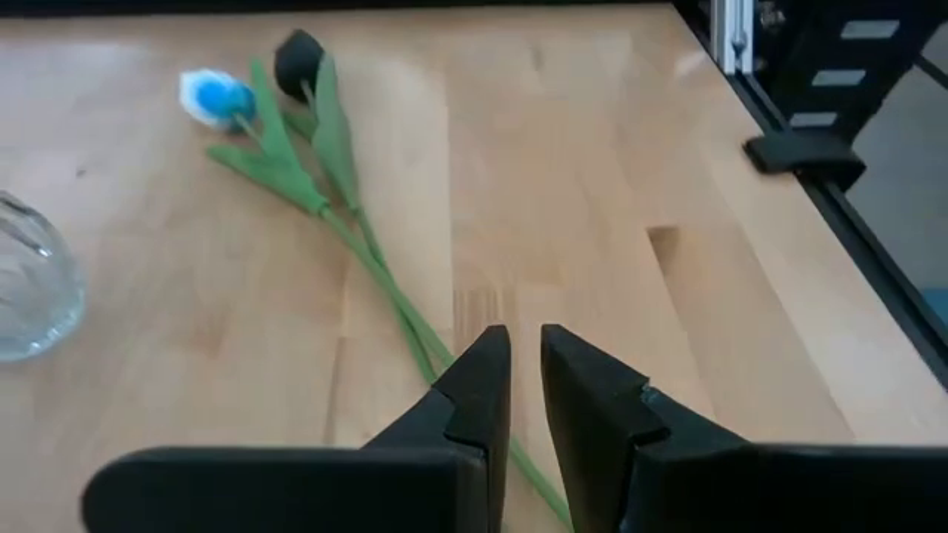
### What is the position of the dark bud expressed in the camera frame? Axes: x right, y down, z forward. Answer in metres.
(-0.103, -0.128, 0.279)

### What is the camera-relative position of the leaf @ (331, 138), in metres, with the axes x right, y down, z forward?
(-0.076, -0.069, 0.250)

